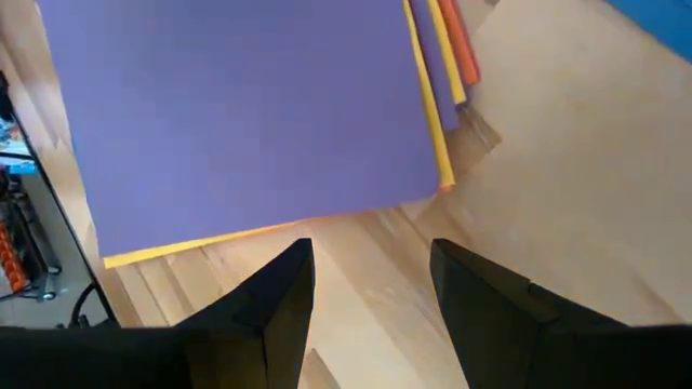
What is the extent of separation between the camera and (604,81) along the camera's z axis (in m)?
0.096

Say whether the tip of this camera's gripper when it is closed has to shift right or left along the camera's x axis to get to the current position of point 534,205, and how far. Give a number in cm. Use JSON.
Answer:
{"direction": "right", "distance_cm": 5.0}

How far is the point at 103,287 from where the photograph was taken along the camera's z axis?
0.343 m

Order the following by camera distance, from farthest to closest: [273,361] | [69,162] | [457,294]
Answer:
[69,162] > [457,294] > [273,361]

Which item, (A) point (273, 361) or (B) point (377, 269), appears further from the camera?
(B) point (377, 269)

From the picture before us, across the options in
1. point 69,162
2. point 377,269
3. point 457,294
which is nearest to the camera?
point 457,294

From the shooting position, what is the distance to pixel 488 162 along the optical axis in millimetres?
117

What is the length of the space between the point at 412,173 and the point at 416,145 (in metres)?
0.010

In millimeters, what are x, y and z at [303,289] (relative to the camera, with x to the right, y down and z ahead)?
(-10, 22, 83)

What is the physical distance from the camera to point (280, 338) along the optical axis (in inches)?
2.61

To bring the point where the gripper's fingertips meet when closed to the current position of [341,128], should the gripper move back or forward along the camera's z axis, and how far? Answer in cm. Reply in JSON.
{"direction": "forward", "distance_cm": 3.6}

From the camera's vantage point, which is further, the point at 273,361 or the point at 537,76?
the point at 537,76

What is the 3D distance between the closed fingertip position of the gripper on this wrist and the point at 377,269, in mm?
43

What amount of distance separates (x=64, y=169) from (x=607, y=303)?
0.443 metres

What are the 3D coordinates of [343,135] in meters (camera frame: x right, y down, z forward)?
(0.000, -0.025, 0.145)

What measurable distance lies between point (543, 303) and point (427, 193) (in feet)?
0.211

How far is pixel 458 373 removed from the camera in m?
0.136

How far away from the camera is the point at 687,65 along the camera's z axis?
8.6 cm

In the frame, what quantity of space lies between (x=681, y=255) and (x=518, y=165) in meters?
0.046

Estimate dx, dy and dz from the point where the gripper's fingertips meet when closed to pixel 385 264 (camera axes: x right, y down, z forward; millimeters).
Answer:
(7, 10, 38)

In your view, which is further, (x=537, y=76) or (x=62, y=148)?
(x=62, y=148)

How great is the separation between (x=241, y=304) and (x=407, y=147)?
86 millimetres

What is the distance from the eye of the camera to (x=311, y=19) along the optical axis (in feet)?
0.478

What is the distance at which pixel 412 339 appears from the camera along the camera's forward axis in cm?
14.5

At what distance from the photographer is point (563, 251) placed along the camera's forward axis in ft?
0.354

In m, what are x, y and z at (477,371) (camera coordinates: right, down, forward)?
(0.030, 0.039, 0.078)

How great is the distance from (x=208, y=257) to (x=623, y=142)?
216mm
